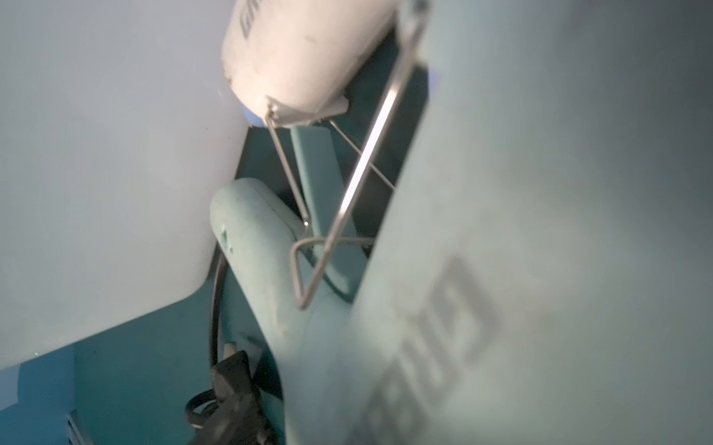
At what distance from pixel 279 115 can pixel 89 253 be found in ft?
0.311

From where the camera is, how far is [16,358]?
0.414ft

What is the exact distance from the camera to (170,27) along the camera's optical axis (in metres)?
0.114

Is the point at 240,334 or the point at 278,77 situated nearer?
the point at 278,77

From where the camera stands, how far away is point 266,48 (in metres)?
0.095

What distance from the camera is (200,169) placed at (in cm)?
15.2

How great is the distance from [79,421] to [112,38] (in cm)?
60.4

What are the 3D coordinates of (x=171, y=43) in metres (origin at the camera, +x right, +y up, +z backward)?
(-0.066, 0.059, -0.117)

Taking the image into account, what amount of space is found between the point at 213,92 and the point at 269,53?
5.6 cm

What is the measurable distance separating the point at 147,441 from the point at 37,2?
1.079 feet

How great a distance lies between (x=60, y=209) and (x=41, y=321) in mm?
47

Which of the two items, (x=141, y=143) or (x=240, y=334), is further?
(x=240, y=334)

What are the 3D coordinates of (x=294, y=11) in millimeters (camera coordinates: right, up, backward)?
(-16, 50, -85)

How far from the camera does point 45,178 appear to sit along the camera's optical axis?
0.350 ft

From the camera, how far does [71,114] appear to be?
0.104 metres

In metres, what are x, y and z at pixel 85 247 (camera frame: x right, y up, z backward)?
(-0.106, -0.009, -0.127)

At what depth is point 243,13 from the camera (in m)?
0.097

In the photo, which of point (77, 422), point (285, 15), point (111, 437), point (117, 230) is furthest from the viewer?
point (77, 422)

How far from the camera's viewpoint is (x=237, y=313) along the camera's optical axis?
0.185m

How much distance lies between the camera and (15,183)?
0.101 metres

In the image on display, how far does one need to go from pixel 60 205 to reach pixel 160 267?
0.055 meters

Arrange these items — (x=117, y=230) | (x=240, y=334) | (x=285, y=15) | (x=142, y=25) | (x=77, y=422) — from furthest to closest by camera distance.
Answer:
(x=77, y=422) → (x=240, y=334) → (x=117, y=230) → (x=142, y=25) → (x=285, y=15)

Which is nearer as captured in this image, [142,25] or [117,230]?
[142,25]
